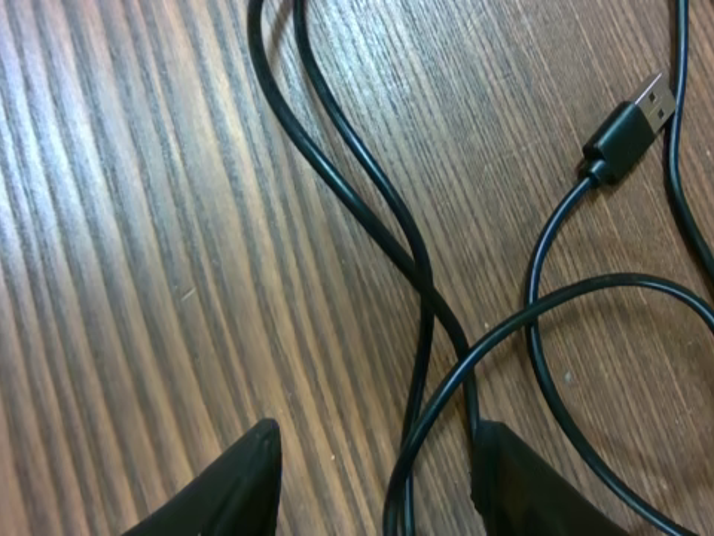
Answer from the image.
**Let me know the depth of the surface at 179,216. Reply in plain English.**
13.4 cm.

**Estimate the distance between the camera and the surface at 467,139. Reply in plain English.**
Estimated at 13.4 cm.

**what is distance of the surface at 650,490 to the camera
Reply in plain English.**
Depth: 12.3 cm.

